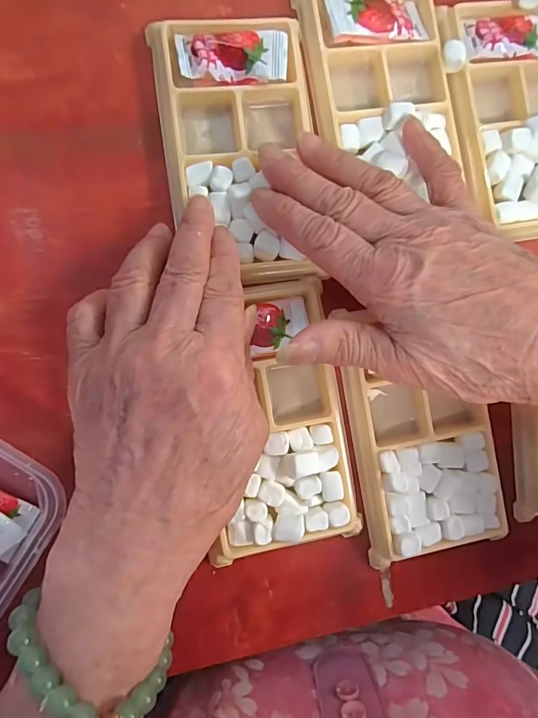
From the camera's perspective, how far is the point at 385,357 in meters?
0.191

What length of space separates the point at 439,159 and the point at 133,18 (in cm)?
17.3

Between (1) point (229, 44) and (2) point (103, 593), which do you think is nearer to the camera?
(2) point (103, 593)

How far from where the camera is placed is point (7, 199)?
0.219 meters

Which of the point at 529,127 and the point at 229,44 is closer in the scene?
the point at 229,44

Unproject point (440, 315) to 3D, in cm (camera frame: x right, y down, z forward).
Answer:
(6.9, -1.7, 17.9)

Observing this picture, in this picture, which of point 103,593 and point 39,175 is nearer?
point 103,593

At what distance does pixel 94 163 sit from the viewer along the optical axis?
0.225 m

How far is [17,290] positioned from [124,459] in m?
0.111

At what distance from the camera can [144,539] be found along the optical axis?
16.2 cm

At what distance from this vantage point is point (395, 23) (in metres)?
0.237

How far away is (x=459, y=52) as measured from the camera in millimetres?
238

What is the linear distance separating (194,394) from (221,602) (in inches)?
5.02

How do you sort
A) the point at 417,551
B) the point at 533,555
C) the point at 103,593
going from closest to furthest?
the point at 103,593, the point at 417,551, the point at 533,555

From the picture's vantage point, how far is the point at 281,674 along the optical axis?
24.9 centimetres

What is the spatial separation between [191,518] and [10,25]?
255 millimetres

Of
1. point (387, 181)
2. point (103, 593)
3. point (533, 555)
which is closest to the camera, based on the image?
point (103, 593)

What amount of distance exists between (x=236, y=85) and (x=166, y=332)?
0.141 meters

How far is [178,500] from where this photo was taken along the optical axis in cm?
16.3

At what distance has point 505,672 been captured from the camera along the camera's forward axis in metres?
0.245

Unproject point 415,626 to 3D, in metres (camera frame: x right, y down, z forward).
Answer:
(0.092, 0.167, 0.277)

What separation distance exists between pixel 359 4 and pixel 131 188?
0.509 ft

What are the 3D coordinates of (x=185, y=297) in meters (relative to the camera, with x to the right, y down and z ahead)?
(-0.034, -0.025, 0.183)
